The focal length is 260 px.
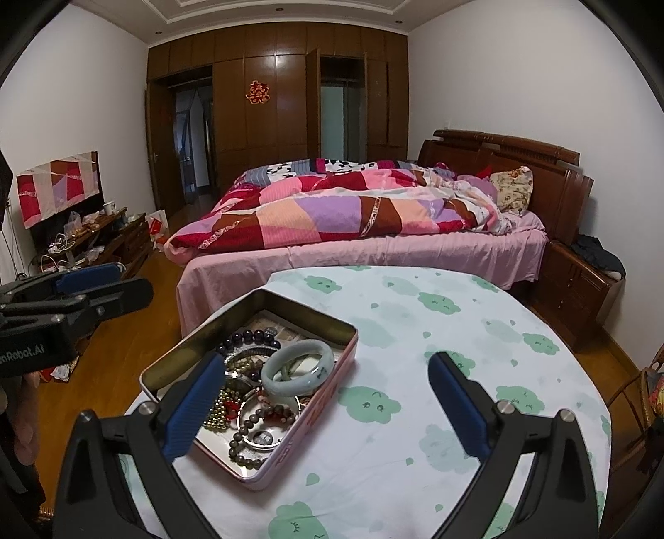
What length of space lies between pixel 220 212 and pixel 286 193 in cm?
31.1

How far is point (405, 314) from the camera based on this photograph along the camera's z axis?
1.131ft

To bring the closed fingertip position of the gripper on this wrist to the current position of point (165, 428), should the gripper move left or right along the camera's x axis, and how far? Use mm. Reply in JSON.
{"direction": "left", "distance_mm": 50}

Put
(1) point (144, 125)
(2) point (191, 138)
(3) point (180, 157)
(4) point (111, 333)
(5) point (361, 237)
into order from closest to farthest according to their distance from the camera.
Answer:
(5) point (361, 237) < (4) point (111, 333) < (1) point (144, 125) < (3) point (180, 157) < (2) point (191, 138)

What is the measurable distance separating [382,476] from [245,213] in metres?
0.968

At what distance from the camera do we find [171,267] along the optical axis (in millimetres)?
1749

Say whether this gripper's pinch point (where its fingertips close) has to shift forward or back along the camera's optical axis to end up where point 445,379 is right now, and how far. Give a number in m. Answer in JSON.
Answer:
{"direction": "back", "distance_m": 0.041}

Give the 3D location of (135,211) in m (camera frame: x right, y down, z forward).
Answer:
(-2.056, -0.786, 2.141)

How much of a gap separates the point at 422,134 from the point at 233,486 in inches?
137.32

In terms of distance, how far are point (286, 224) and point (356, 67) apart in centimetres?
308.9

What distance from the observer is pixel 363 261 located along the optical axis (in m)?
0.902

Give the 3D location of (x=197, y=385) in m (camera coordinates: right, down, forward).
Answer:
(-0.047, 0.038, 0.080)

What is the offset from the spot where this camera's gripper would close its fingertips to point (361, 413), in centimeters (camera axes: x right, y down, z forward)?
(3.5, 8.9, 9.3)

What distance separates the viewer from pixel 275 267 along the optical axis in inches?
33.52

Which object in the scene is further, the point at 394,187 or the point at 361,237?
the point at 394,187

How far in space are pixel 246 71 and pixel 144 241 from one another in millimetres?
2294

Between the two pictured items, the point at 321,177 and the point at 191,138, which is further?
the point at 191,138

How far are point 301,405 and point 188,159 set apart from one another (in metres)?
4.750

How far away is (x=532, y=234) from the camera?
107.1 cm

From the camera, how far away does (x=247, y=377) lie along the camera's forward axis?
0.243m

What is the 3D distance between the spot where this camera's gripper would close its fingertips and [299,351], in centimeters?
13.0

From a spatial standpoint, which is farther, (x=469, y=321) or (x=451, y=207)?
(x=451, y=207)

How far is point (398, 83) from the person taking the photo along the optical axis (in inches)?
99.30

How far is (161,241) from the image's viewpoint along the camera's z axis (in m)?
2.184

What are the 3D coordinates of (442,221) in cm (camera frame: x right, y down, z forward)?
(53.3, -28.1, 103.5)

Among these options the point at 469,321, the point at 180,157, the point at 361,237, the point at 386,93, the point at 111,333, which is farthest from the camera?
the point at 180,157

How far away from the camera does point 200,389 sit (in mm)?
81
